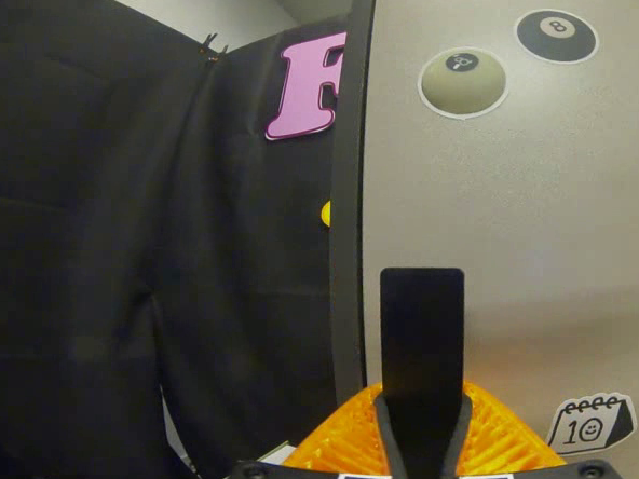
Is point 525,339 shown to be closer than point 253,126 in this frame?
Yes

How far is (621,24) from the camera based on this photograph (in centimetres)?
11.1

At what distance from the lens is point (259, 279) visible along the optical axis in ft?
2.465

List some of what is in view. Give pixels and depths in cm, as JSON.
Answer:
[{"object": "shoe cabinet door", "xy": [616, 246], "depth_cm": 11.5}]

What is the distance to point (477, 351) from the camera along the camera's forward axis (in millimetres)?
140

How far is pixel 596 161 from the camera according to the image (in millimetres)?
121

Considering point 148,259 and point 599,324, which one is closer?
point 599,324

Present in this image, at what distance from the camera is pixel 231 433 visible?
710 millimetres

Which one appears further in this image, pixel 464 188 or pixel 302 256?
pixel 302 256

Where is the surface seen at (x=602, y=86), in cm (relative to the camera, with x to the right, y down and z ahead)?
(13.4, -9.2, 11.9)

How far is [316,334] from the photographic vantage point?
26.12 inches

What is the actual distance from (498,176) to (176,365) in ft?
2.869

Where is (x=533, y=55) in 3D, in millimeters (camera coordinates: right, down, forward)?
(103, -115, 137)

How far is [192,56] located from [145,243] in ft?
2.304

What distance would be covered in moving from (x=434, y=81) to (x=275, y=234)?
60.8 centimetres

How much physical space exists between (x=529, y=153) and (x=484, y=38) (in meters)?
0.085

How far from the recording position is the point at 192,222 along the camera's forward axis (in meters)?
0.852

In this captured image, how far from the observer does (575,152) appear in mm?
126
